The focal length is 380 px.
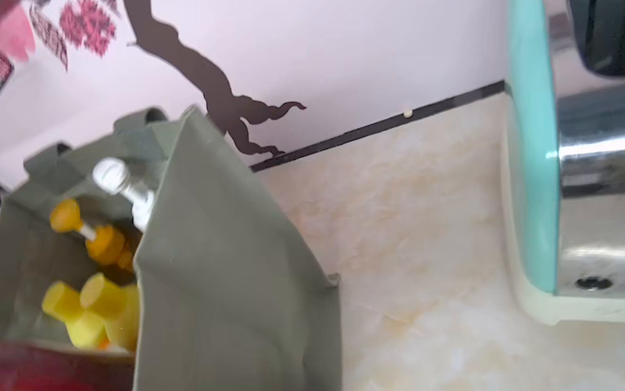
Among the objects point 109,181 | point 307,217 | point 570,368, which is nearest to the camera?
point 109,181

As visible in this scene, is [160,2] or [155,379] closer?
[155,379]

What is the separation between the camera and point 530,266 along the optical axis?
14.02 inches

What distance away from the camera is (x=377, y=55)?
0.574 meters

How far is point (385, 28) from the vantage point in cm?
55.1

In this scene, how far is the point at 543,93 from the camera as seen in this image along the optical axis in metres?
0.292

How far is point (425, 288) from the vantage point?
1.436ft

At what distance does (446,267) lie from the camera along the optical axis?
0.445 m

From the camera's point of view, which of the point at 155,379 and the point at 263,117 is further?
the point at 263,117

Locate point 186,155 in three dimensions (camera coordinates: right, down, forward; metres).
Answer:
(-0.085, -0.025, 0.246)

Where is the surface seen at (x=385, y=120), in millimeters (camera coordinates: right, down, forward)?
(101, -103, 640)

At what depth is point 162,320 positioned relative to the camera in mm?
198

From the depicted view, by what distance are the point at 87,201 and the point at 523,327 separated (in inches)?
16.56

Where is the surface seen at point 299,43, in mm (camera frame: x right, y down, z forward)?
(-25, -193, 559)

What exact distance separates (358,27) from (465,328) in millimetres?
364

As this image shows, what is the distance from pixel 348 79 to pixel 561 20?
0.308 meters

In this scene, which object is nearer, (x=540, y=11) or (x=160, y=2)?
(x=540, y=11)

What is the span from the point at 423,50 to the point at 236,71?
0.255 meters

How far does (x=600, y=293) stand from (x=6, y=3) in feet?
2.371

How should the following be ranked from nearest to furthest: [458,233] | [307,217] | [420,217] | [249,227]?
[249,227]
[458,233]
[420,217]
[307,217]

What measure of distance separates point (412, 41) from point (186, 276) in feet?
1.480

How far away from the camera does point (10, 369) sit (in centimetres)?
15.6

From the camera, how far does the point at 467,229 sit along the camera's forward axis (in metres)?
0.464
